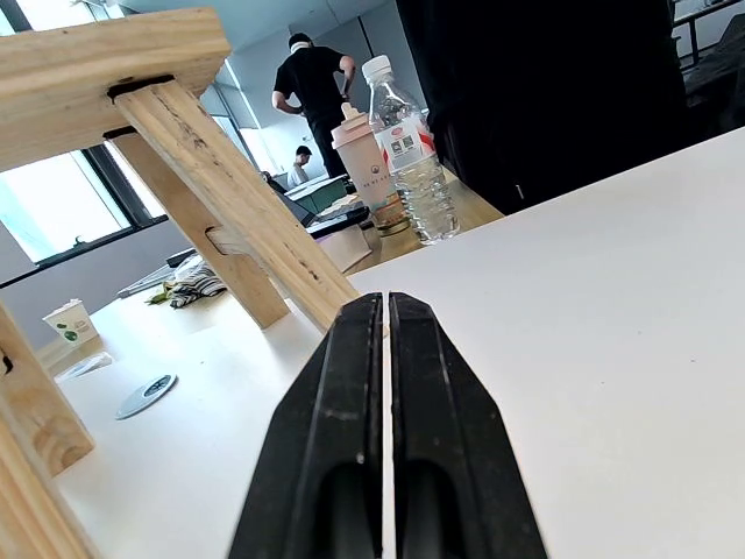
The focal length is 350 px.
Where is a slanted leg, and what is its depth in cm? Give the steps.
Location: (239, 210)
Edge pixels: (217, 217), (261, 177)
Size in pixels = sqrt((261 - 217)**2 + (217 - 177)**2) = 59 px
Physical size ~ 4.0 cm
Distance = focal length * physical size / size in pixels = 350 * 4.0 / 59 = 23.7 cm
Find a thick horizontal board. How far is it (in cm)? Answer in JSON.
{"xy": [105, 64], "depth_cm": 18.3}
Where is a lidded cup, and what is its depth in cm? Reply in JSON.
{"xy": [360, 156], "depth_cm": 55.1}
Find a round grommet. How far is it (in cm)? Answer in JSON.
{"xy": [147, 397], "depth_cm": 33.7}
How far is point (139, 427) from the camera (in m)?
0.289
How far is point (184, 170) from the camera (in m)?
0.207
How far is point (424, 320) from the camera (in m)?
0.077
